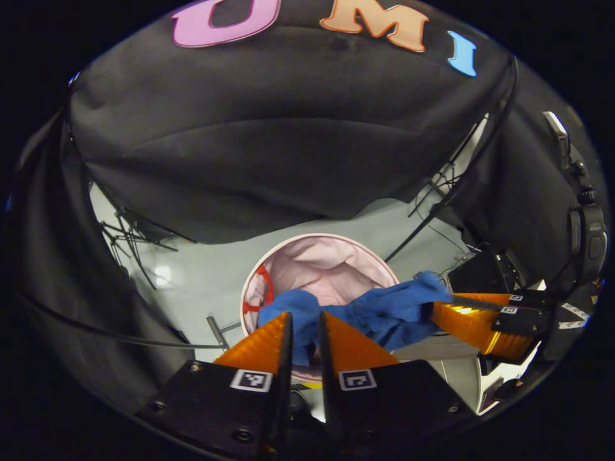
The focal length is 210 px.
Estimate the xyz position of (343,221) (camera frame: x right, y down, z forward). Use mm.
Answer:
(177, -53, 1009)

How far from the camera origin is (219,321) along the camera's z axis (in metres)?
0.843

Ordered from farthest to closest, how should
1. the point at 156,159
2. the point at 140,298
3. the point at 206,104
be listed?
the point at 140,298 → the point at 156,159 → the point at 206,104

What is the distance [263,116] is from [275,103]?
50 mm

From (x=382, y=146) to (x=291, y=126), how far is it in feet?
0.978

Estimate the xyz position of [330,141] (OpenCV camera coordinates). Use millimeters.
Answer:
(68, -299, 553)

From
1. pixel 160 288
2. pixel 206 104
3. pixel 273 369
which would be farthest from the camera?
pixel 160 288

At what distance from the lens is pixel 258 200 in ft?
2.523

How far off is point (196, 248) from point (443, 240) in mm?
1377

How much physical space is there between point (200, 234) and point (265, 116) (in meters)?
0.720

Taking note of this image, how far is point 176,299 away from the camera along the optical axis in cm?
86.0

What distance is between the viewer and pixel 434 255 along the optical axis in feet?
3.050

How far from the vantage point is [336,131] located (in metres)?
0.522

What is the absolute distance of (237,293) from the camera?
0.945m

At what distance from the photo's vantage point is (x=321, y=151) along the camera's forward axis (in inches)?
22.99

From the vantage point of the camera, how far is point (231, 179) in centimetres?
62.5

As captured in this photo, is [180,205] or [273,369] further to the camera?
[180,205]

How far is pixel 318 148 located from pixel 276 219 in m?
0.441

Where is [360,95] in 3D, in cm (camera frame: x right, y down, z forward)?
(14.1, -40.5, 41.5)

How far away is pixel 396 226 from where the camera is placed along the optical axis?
102.4 cm

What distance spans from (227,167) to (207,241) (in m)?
0.592

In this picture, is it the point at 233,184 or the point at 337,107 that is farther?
the point at 233,184

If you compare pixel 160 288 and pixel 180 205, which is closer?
pixel 180 205
